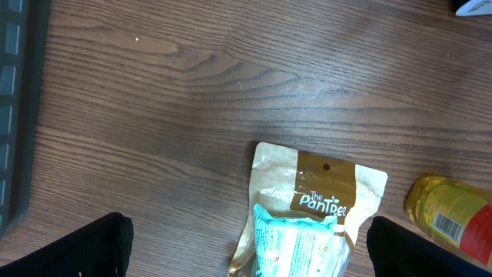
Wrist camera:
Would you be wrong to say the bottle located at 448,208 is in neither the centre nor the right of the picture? yes
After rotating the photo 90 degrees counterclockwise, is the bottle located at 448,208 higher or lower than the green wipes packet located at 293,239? higher
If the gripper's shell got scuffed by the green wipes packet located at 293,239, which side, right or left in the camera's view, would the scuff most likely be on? right
